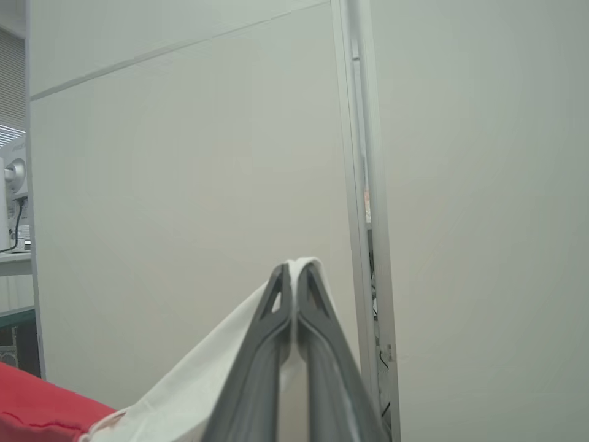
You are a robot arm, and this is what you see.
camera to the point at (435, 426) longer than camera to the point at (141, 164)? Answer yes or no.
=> no
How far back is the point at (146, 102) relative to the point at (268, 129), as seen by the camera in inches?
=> 4 in
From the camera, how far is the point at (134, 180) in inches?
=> 32 in
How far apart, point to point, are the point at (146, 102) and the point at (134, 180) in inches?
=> 8 in
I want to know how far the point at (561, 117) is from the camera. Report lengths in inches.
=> 21 in
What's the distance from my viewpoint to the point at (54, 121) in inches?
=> 36 in
